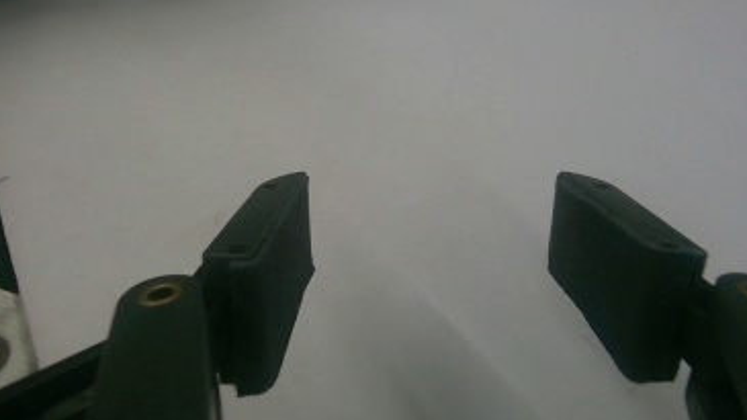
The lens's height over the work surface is 13.5 centimetres.
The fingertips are 4.6 centimetres off the work surface.
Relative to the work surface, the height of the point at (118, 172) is 0.0 centimetres.
